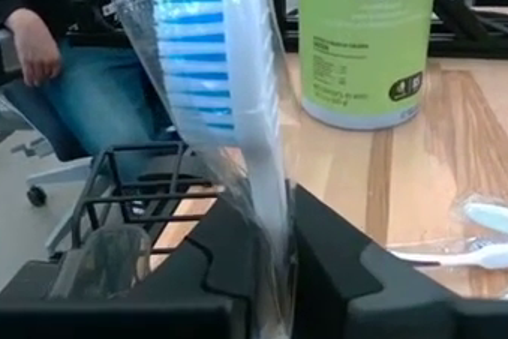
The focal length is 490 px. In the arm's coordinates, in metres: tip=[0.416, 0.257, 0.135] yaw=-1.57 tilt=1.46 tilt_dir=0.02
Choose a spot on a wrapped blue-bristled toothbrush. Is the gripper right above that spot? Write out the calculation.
Wrapped blue-bristled toothbrush: pixel (218, 54)
Going straight down, the gripper lands: below the image
Offset right in the image: about -0.005 m
Offset up in the image: about -0.018 m, after correcting for the viewing angle (in raw pixels, the point is above the landing spot)
Image right, in the arm's axes = (cos(yaw), sin(yaw)) = (cos(-1.57), sin(-1.57)) = (0.001, -1.000)
Image up, in the arm's axes = (-sin(yaw), cos(yaw)) = (1.000, 0.001)
Move = offset right * image right + offset up * image up = -0.005 * (0.001, -1.000) + (-0.018) * (1.000, 0.001) = (-0.018, 0.005) m
Target = tip + move = (0.416, 0.257) + (-0.018, 0.005) = (0.398, 0.262) m
Length of the move = sqrt((-0.018)^2 + 0.005^2) = 0.019 m
Lined up (within 0.02 m)? 0.019 < 0.02, so yes
